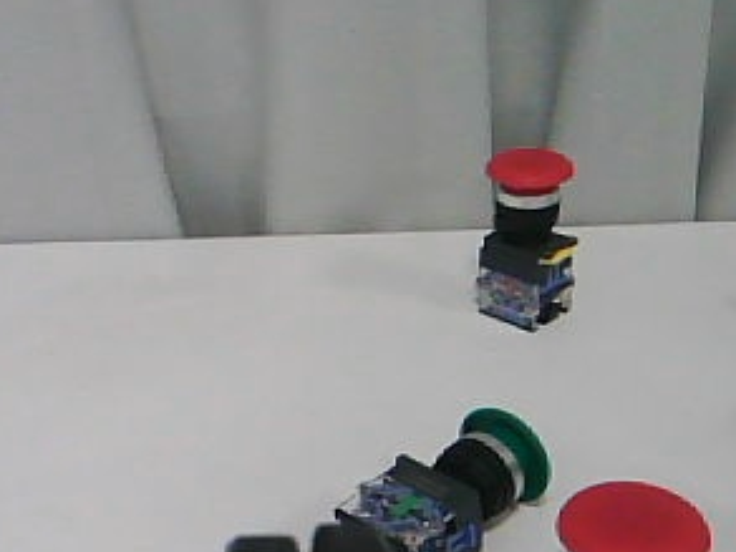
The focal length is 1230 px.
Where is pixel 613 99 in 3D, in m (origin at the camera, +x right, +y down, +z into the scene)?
(0.126, -0.090, 0.641)

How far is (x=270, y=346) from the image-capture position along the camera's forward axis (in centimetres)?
57.3

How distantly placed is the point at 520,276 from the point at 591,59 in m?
0.13

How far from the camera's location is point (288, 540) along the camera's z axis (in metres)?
0.12

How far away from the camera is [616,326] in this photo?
1.893 ft

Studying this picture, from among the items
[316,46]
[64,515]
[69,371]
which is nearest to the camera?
[64,515]

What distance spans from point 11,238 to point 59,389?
17.4 cm

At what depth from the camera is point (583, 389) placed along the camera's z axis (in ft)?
1.74

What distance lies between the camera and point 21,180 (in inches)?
26.51

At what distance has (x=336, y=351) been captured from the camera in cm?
56.6

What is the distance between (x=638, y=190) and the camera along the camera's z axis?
0.67 metres

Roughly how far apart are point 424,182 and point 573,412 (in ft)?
0.66

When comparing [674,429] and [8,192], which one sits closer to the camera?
[674,429]

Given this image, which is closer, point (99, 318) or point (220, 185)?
point (99, 318)

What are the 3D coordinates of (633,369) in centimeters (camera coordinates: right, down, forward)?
(11.6, 4.1, 54.2)

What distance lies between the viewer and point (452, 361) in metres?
0.56

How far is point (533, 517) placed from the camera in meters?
0.45

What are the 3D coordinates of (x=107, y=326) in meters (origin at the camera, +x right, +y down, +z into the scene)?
(-0.127, 0.025, 0.598)

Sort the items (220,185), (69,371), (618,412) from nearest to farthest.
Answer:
(618,412) → (69,371) → (220,185)

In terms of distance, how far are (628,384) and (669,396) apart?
18 millimetres

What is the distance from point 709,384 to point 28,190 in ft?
1.23

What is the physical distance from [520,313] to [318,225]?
158 millimetres
